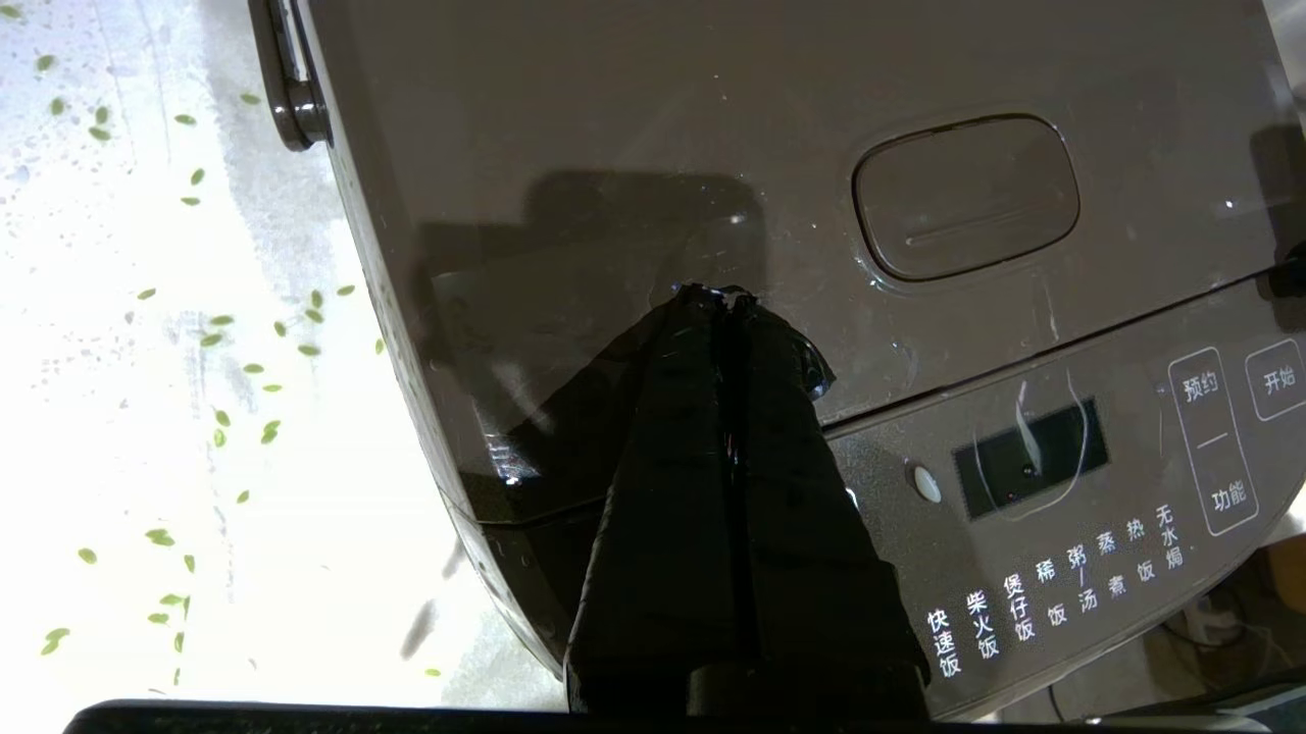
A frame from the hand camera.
Edge to edge, how wide is the oblong button?
Answer:
3.1cm
In this picture, how far from the camera is the oblong button?
Answer:
14.0cm
